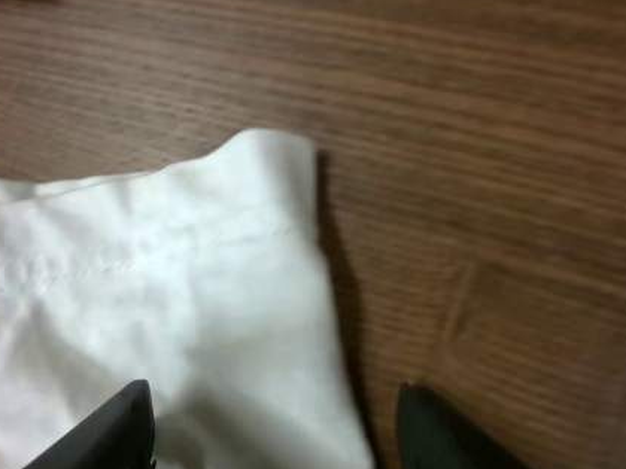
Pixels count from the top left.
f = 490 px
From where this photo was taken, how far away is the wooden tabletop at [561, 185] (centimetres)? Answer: 10.0 centimetres
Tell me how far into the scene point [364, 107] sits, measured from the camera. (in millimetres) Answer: 108 millimetres
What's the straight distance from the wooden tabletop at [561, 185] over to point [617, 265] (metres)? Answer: 0.019 metres
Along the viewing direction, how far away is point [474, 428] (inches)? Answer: 3.0 inches
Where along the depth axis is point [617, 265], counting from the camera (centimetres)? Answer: 9.7 centimetres
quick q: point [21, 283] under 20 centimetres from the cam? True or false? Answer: true
